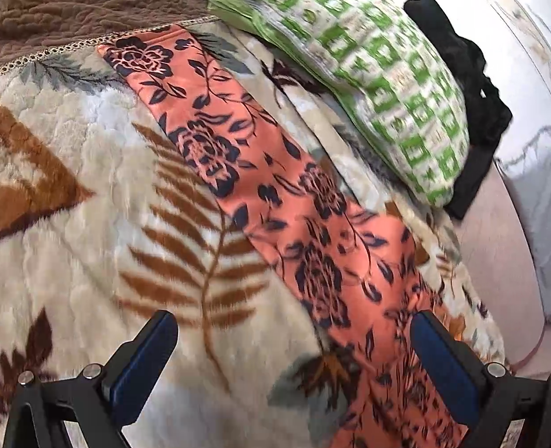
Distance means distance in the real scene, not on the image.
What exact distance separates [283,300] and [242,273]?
0.039 meters

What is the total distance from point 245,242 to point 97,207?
0.366ft

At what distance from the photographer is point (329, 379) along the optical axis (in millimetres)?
195

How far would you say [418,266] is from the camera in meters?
0.366

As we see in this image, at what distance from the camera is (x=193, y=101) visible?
22.8 centimetres

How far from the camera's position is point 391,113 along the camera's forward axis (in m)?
0.323

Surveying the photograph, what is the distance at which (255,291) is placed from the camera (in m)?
0.190

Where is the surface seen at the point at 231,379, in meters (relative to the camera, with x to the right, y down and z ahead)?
(-0.027, 0.090, 0.140)

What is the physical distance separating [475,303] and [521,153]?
41.8 centimetres

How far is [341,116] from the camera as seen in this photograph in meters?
0.382

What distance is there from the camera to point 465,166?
0.449 metres

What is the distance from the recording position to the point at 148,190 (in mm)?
173

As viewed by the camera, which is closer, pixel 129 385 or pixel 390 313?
pixel 129 385

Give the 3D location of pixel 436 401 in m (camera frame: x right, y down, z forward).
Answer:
(0.203, 0.228, 0.249)

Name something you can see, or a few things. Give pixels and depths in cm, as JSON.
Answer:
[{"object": "green-and-white patterned pillow", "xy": [360, 61], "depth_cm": 29.5}, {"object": "black crumpled cloth", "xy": [466, 74], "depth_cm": 38.3}]

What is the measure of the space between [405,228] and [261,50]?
0.995 feet

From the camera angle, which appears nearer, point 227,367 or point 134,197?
point 227,367

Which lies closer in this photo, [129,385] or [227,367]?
[129,385]
